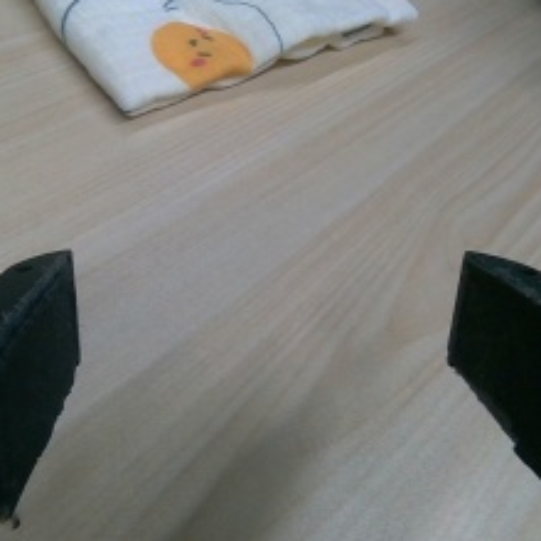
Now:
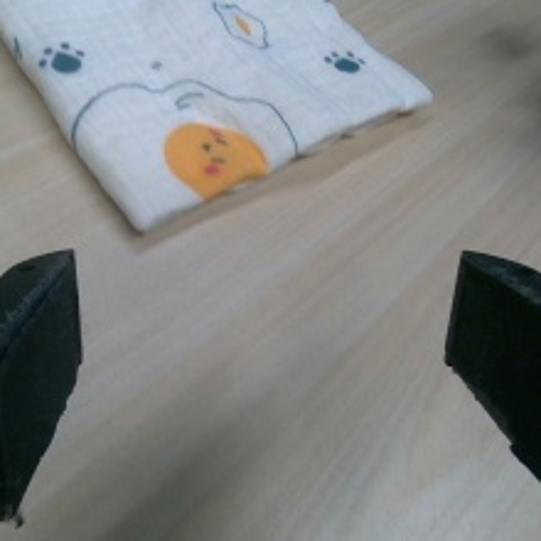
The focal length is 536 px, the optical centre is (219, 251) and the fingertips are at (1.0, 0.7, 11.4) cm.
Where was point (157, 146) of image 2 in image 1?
[144, 38]
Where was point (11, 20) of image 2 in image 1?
out of view
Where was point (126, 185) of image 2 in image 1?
[113, 68]
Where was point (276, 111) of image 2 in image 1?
[261, 12]
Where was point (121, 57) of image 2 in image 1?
out of view
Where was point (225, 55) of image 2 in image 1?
out of view
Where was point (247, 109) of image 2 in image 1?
[233, 10]
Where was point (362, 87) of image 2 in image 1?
out of view
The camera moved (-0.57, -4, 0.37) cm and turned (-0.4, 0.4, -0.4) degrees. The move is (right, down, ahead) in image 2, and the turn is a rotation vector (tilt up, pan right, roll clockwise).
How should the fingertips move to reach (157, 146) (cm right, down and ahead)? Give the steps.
In image 1: (144, 38)
Lens distortion: small
Without the rotation = (144, 38) rotated by (0.4, -0.4, 0.4) degrees = (141, 33)
Parallax in y = 33 - 146 = -113 px
Pixels from centre = 33 - 251 = -218 px
Depth = (focal length · move down - pixels from centre · move ahead) / parallax = (536 · (-4) - (-218) · 0.37) / (-113) = (-2144 - (-80.66)) / (-113) = -2063.34 / (-113) = 18.3 cm
Right of the camera = (x - centre x) · depth / focal length = (157 - 219) · 18.3 / 536 = -2.1 cm
Down from the camera = (y - centre y) · depth / focal length = (146 - 251) · 18.3 / 536 = -3.6 cm
Offset = (right, down, depth) - fingertips = (-2.1, -3.6, 18.3) - (1.0, 0.7, 11.4) = (-3.1, -4.3, 6.9) cm
Is that point where the fingertips would close? no
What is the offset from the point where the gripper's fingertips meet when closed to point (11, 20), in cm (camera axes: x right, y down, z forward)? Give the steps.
In image 1: out of view, so can't triangulate
Depth ≈ 19.6 cm
Right of the camera = (x - centre x) · depth / focal length = (11 - 219) · 19.6 / 536 = -7.6 cm
Down from the camera = (y - centre y) · depth / focal length = (20 - 251) · 19.6 / 536 = -8.4 cm
Offset = (right, down, depth) - fingertips = (-7.6, -8.4, 19.6) - (1.0, 0.7, 11.4) = (-8.6, -9.1, 8.2) cm
Is that point where the fingertips would close? no
